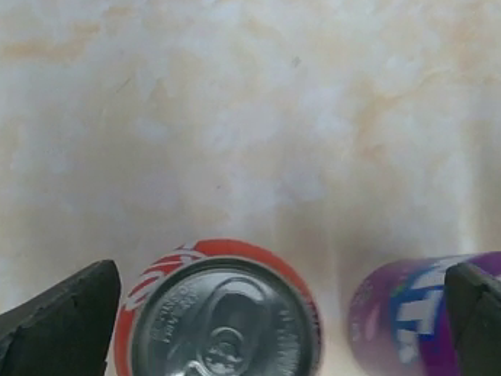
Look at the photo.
Q1. How far must the arm move sideways so the gripper is aligned with the purple Fanta can at 398,320? Tell me briefly.
A1. Maybe 1.7 in to the right.

Q2. How far in the gripper's pointing direction does the purple Fanta can at 398,320 lie beyond the fingertips? Tell me briefly.
A2. I'd say 0.9 in.

Q3. left or right for the red can at 218,346
Tell me briefly.
A3. left

